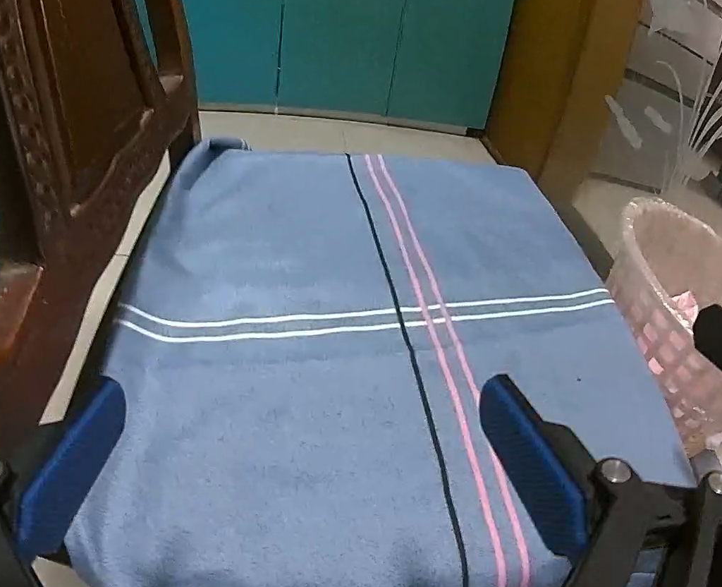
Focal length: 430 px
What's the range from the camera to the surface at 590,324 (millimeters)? About 321 mm.
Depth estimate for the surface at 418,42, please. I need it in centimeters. Maybe 136.5 cm.
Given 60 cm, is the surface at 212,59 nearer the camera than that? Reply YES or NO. NO
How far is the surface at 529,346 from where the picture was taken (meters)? I'd say 0.296 m.
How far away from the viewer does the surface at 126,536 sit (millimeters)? The surface at 126,536 sits about 164 mm away.
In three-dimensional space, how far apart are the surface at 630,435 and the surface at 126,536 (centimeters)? About 31.1 cm apart.
